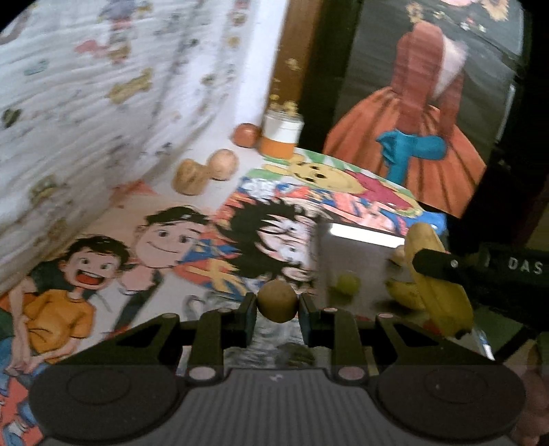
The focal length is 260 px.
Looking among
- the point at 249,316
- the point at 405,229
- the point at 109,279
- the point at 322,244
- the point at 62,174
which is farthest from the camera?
the point at 405,229

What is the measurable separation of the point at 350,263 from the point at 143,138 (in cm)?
30.2

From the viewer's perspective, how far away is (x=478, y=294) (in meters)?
0.16

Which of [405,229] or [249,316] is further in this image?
[405,229]

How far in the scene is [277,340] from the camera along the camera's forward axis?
197 mm

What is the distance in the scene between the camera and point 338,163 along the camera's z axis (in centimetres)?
60.5

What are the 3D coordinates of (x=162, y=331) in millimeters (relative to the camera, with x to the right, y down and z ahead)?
(-40, 33, 79)

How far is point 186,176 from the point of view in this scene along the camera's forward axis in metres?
0.33

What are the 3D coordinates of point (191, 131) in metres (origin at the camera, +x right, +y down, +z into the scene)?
(-0.136, -0.170, 0.369)

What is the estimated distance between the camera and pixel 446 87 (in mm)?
578

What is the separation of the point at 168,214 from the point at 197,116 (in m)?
0.18

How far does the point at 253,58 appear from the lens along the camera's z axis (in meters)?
0.52

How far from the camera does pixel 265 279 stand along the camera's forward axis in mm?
252

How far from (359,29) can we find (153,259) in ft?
2.75

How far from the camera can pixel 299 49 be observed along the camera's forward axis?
487 mm

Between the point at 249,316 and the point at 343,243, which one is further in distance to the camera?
the point at 343,243

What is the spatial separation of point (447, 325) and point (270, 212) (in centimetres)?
26.8

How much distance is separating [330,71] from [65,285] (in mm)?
843

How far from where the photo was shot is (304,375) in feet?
0.19

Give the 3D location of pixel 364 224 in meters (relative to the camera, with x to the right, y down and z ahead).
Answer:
(0.137, -0.020, 0.381)

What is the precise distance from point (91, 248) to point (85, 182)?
0.231 feet

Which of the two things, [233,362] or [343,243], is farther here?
[343,243]

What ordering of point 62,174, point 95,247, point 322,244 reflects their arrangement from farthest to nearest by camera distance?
point 322,244 → point 95,247 → point 62,174
